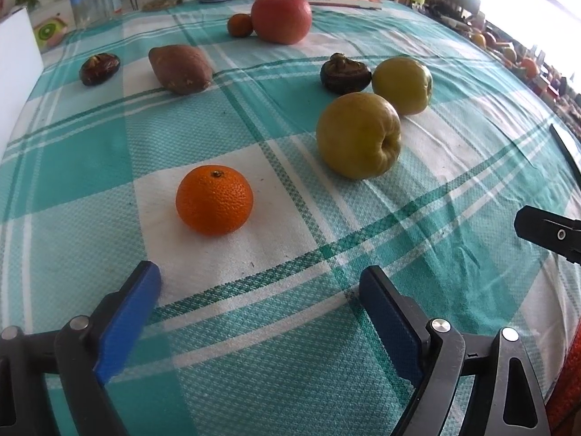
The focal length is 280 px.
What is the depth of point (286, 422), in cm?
7.7
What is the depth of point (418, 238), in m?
0.128
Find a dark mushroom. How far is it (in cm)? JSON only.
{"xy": [344, 74], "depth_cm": 19.9}
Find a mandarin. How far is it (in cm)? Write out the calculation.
Location: (215, 199)
Edge pixels: (177, 188), (250, 212)
Apparent span = √((250 − 177)² + (212 − 188)²) = 77 px
Actual span ≈ 3.4 cm
Depth = focal length × actual span / apparent span = 280 × 3.4 / 77 = 12.4 cm
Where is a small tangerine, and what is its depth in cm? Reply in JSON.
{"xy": [239, 25], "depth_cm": 27.4}
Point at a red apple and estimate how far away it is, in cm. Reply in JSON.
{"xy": [282, 16], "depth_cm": 24.2}
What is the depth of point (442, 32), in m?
0.423
